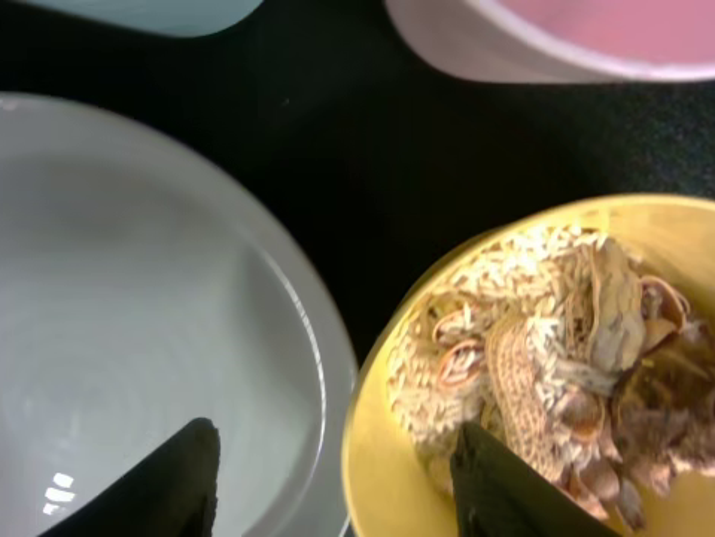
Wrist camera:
### What's the camera's distance to the spot at pixel (452, 114) (cm)?
13.8 cm.

### How far away does the spot at pixel (677, 117) sit from the point where this was shot (cm)?
13.8 cm.

### I'd like the distance from the camera to the spot at pixel (522, 281). Use cm.
13.7 cm.

